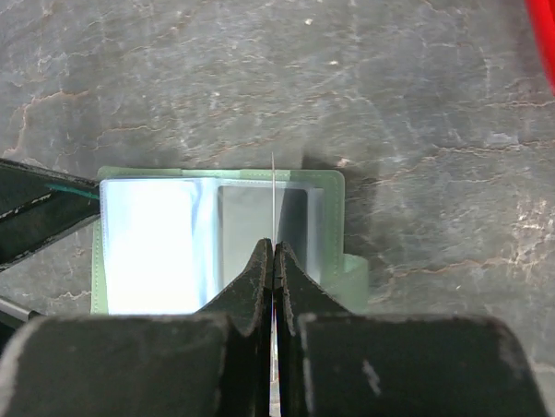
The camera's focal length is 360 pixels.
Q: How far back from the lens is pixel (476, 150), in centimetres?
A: About 15.3 cm.
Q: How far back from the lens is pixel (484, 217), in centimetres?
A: About 15.3 cm.
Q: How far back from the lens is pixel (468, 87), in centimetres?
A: About 15.2 cm.
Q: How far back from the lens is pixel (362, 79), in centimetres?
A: About 17.2 cm.
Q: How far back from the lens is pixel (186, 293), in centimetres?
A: About 21.6 cm.
